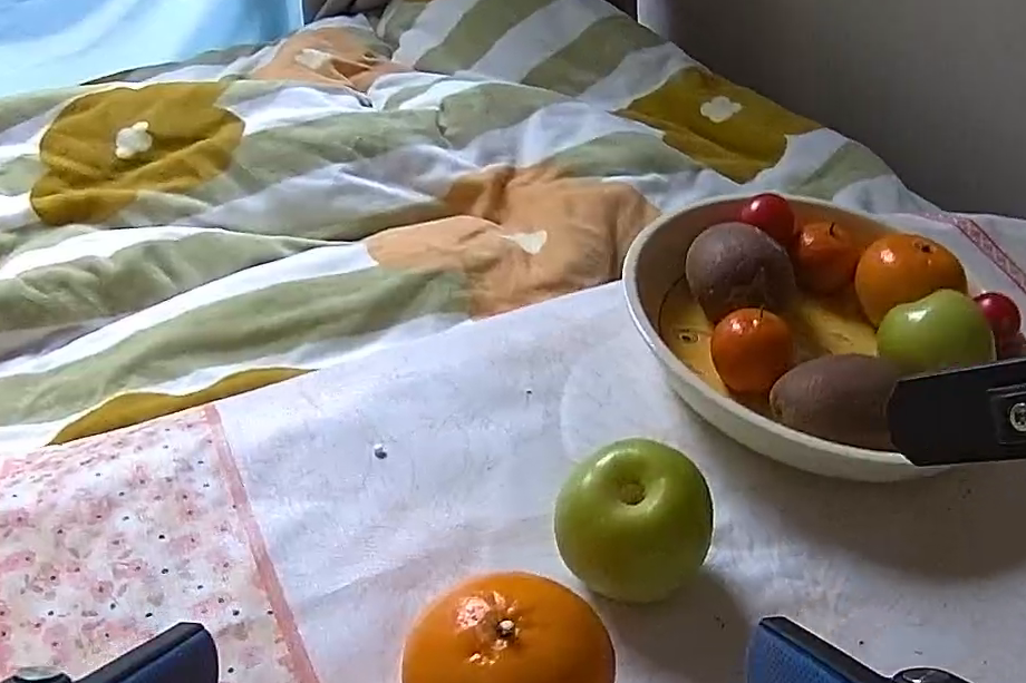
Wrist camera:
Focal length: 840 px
Q: Someone behind the camera is looking at the orange at (x=510, y=660). Which way should they turn their head to see the red tomato at (x=764, y=212), right or left?
A: right
Q: Considering only the red tomato at (x=764, y=212) and the green apple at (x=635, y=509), is the green apple in the foreground or the background?
A: the foreground
Q: Leave the leftmost of the two items and take the other. Which one gets taken, the orange at (x=510, y=660) or the red tomato at (x=764, y=212)?
A: the red tomato
Q: Which is safer from a crop that removes the bottom part of the photo, the red tomato at (x=764, y=212) or the green apple?
A: the red tomato
